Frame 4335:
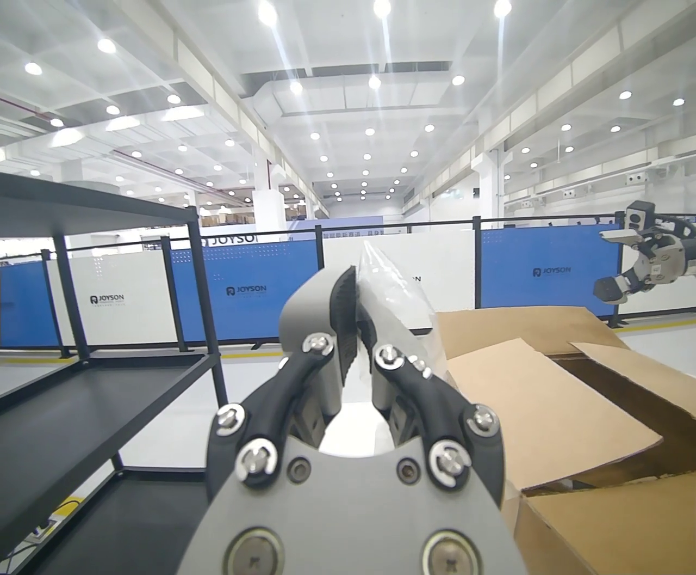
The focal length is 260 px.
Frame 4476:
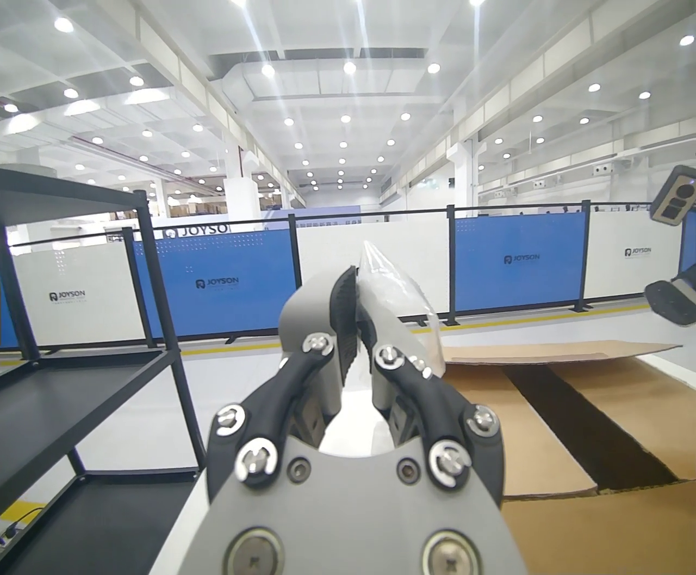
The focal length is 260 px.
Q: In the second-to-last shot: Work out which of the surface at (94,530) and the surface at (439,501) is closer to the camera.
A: That would be the surface at (439,501).
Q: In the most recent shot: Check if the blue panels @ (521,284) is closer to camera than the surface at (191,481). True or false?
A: False.
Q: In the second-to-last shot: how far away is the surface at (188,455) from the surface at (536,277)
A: Looks like 296.9 centimetres.
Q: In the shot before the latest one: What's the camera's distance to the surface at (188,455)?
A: The depth is 122.3 centimetres.
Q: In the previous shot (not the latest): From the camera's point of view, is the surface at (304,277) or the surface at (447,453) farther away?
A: The surface at (304,277).
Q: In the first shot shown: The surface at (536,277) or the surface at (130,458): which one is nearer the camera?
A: The surface at (130,458) is in front.
